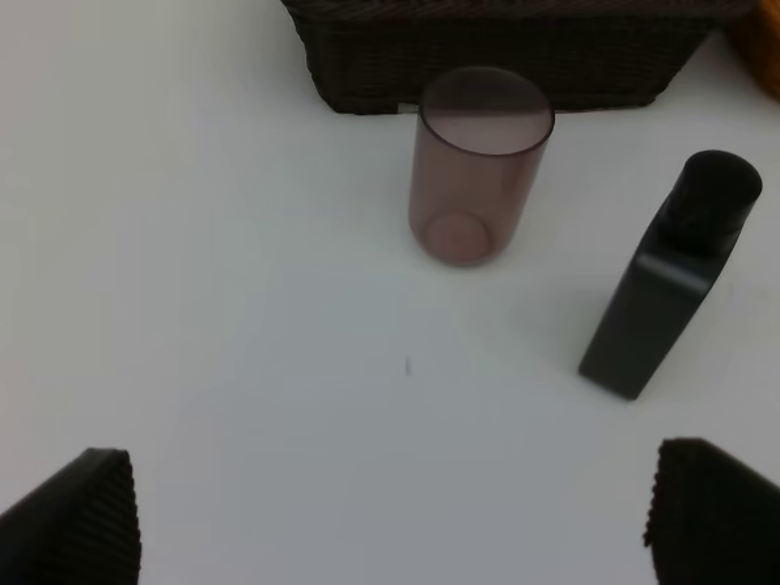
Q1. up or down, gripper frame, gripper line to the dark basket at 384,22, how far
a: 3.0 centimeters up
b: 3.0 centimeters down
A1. a

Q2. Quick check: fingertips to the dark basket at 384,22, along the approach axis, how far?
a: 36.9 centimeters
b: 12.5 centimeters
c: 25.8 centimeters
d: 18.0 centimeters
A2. a

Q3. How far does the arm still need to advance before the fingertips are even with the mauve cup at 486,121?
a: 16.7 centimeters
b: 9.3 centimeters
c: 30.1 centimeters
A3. c

